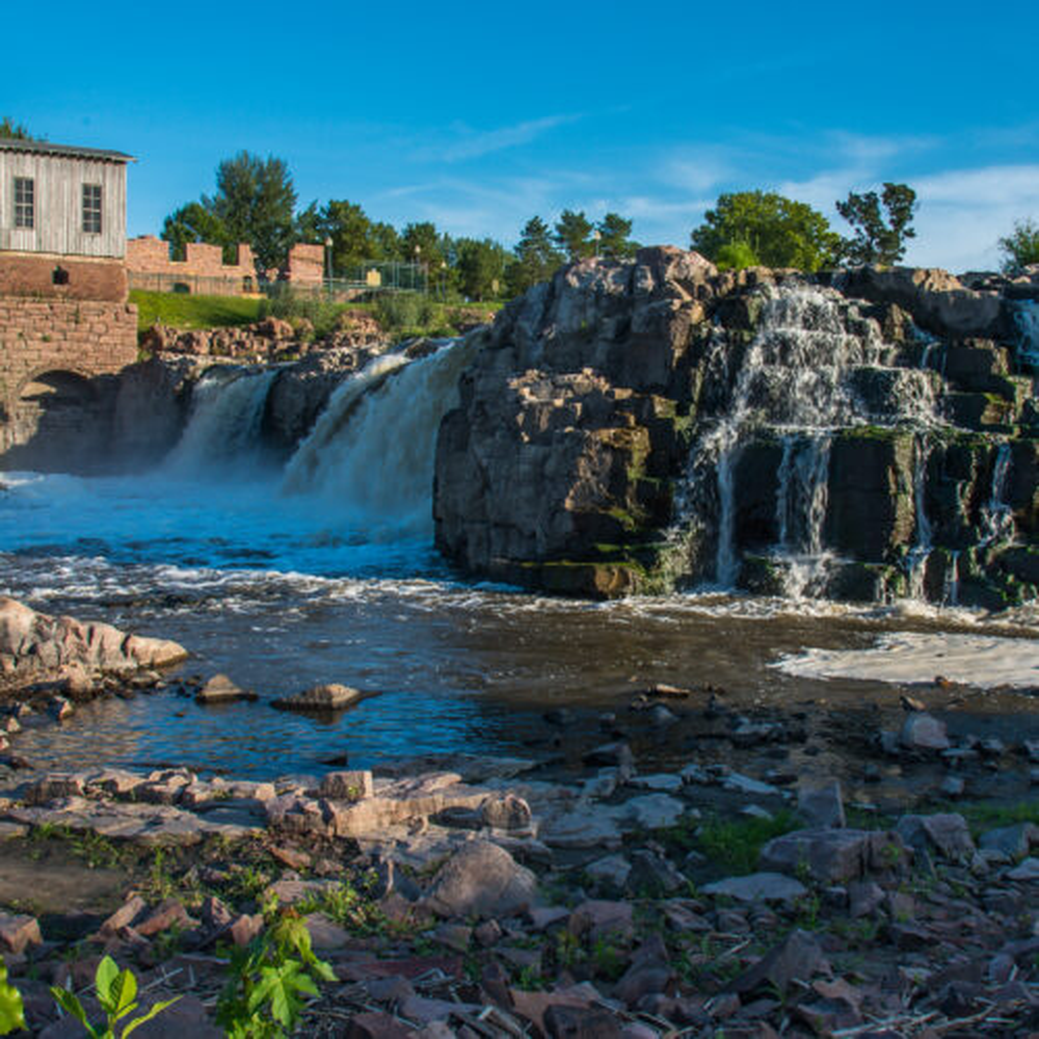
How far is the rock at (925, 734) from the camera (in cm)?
762.5
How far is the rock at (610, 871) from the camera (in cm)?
491.8
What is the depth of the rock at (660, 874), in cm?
476.6
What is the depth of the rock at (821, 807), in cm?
571.1
